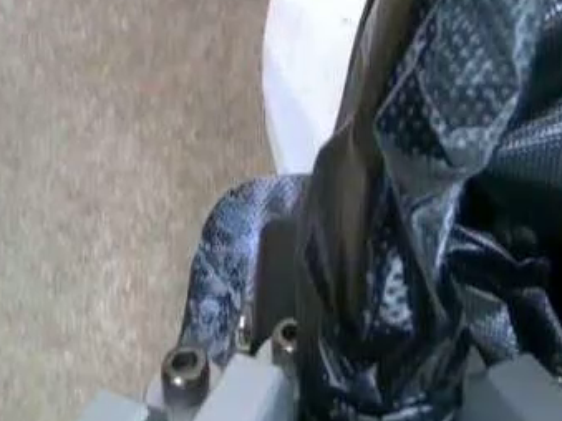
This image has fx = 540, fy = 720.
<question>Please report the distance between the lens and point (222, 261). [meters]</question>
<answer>Approximately 0.13 m</answer>
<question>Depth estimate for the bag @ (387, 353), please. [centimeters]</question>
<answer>Approximately 8 cm</answer>
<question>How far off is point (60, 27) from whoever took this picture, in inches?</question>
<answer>Approximately 14 in</answer>
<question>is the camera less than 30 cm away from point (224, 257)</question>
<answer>Yes</answer>
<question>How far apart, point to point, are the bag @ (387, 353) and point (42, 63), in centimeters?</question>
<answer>Approximately 32 cm</answer>
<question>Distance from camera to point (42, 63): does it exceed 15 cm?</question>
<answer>Yes</answer>
